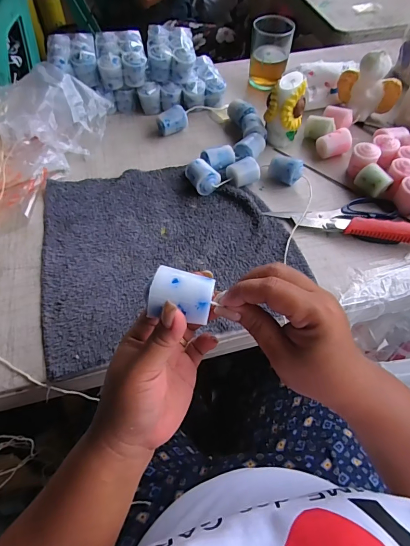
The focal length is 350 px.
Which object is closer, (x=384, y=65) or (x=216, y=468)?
(x=216, y=468)

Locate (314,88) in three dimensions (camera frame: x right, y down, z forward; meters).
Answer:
(0.196, -0.330, 0.629)

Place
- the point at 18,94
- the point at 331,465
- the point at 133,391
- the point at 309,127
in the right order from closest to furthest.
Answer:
the point at 133,391, the point at 331,465, the point at 18,94, the point at 309,127

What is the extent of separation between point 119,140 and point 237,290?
0.45 meters

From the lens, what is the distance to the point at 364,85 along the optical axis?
586 mm

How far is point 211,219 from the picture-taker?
487 mm

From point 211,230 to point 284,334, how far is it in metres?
0.25

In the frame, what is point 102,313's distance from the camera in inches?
15.84

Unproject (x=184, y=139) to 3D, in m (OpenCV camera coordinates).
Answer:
(-0.035, -0.228, 0.598)

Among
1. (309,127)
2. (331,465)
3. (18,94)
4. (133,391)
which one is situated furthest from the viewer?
(309,127)

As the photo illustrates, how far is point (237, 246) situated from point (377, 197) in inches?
8.90

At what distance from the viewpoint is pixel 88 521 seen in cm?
24.3

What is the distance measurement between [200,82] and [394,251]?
41.7 centimetres

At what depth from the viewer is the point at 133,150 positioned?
1.887ft

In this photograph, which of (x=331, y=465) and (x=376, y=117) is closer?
(x=331, y=465)

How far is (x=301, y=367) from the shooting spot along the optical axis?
23.6 centimetres

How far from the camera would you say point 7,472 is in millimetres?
508

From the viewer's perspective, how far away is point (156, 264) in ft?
1.45

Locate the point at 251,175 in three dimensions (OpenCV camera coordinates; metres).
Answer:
(0.068, -0.142, 0.510)

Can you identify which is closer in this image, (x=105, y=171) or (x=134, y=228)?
(x=134, y=228)

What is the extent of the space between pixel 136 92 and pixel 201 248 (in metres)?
0.33

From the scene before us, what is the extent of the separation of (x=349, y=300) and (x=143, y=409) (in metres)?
0.29

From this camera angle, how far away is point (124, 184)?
51.8 centimetres
